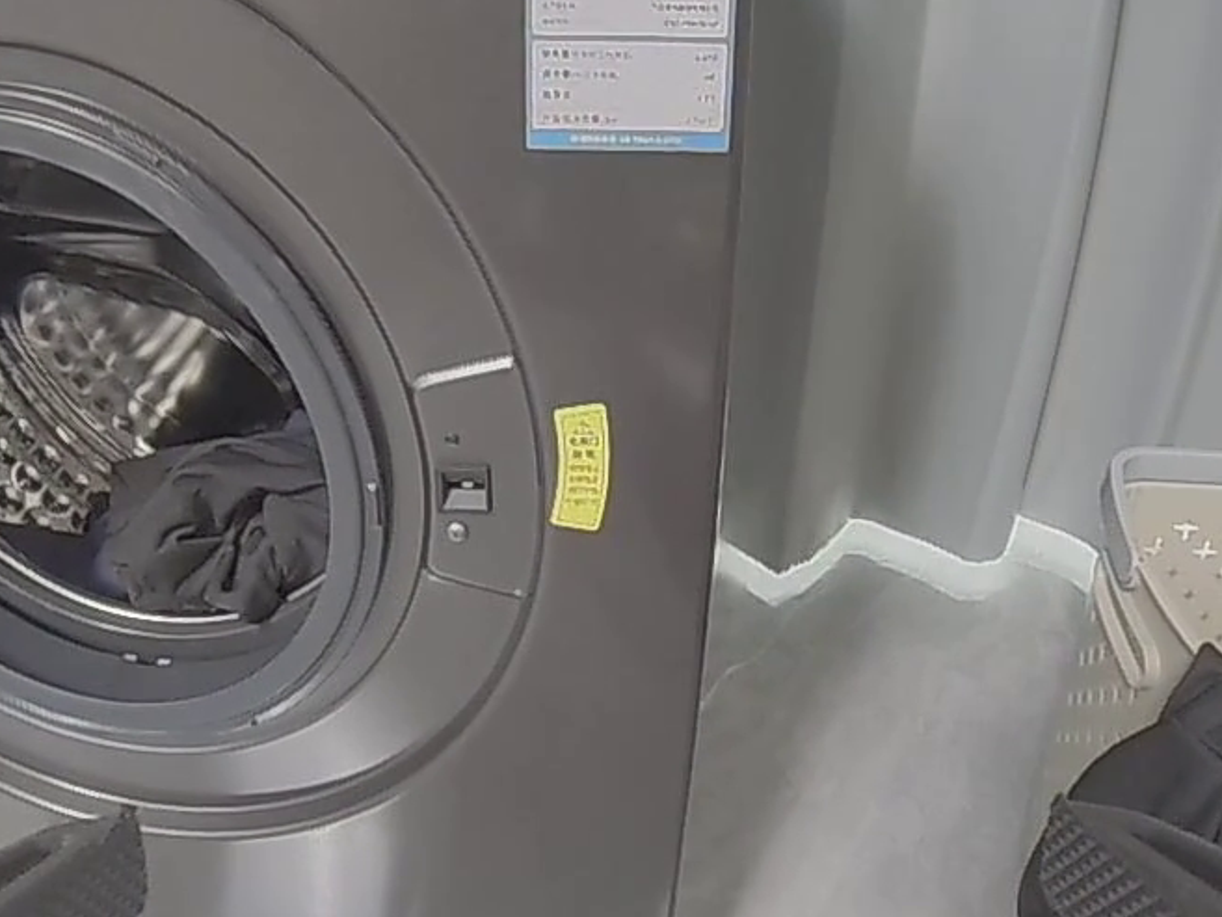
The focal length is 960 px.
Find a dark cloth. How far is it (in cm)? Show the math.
Location: (209, 523)
Edges: (193, 442), (229, 612)
Span in pixels = sqrt((229 - 193)^2 + (612 - 442)^2) = 174 px
Physical span ≈ 9.3 cm
Depth = focal length * physical span / span in pixels = 960 * 9.3 / 174 = 51.3 cm
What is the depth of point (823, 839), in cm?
73.1
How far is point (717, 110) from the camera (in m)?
0.31
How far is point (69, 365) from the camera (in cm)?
72.2
